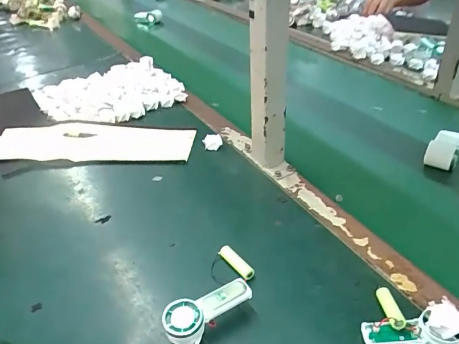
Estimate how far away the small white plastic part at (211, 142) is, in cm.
70.3
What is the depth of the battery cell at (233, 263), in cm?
48.0
